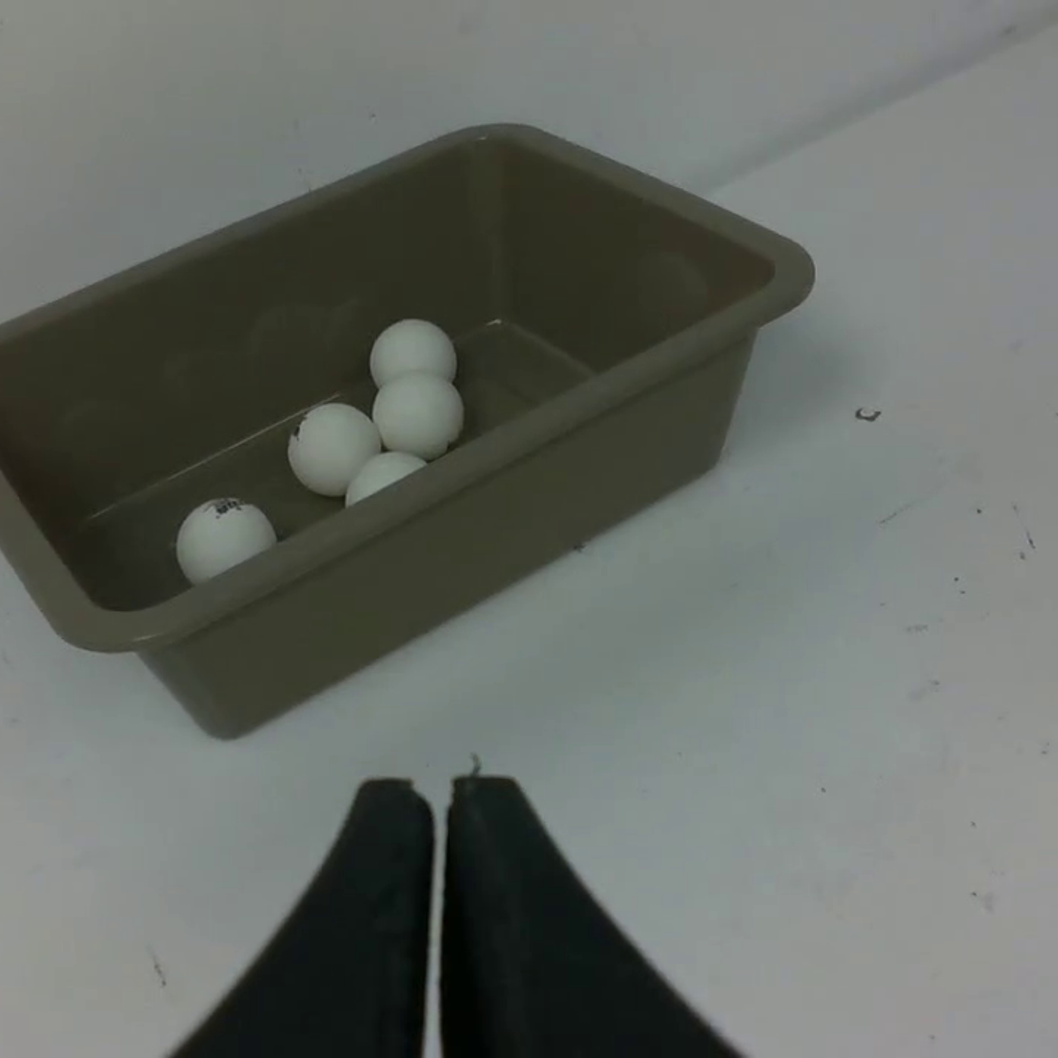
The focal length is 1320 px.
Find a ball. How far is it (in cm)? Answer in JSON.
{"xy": [334, 443], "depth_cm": 55.3}
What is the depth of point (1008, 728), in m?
0.427
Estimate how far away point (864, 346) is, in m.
0.600
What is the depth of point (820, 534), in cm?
51.1
